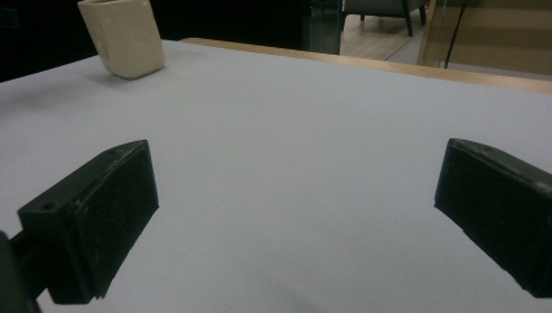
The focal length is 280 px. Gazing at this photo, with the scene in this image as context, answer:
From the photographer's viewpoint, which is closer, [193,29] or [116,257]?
[116,257]

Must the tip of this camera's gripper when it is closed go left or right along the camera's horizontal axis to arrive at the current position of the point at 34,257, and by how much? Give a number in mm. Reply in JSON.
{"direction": "left", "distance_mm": 57}

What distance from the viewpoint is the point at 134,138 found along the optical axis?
29.8cm

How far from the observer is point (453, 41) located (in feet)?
4.253

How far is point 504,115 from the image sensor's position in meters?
0.276

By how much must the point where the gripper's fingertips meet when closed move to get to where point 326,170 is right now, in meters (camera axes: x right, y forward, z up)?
(0.033, 0.120, -0.005)

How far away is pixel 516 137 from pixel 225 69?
37.8cm

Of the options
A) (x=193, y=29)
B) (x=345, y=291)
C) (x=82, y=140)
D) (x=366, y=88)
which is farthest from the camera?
(x=193, y=29)

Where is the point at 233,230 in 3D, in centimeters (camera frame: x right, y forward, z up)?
(-2.8, 19.1, -5.0)

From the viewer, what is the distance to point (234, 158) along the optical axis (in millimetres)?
256

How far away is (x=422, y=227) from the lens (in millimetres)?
179

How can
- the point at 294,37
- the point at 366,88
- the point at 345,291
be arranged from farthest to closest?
the point at 294,37 > the point at 366,88 > the point at 345,291

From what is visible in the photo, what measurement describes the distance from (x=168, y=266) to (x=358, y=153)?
17.3 centimetres

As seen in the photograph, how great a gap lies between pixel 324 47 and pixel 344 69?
1673mm

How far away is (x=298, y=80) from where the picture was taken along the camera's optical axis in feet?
1.295

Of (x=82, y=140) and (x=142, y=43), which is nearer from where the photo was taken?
(x=82, y=140)

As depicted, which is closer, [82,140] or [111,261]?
[111,261]

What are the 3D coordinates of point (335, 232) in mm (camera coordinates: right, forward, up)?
(38, 182, -49)

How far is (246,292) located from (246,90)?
279 mm

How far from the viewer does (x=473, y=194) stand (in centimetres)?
7.9

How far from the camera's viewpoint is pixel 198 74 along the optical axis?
1.457ft

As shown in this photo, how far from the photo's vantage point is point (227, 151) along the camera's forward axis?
26.6 centimetres

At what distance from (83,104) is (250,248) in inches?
13.45

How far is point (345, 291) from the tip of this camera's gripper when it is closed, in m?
0.081

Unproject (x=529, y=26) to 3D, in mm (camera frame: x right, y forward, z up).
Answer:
(1031, 1147, 526)

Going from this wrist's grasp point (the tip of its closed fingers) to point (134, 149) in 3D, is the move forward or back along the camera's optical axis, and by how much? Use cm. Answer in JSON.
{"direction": "back", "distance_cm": 3.1}

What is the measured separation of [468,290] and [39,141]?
0.404 metres
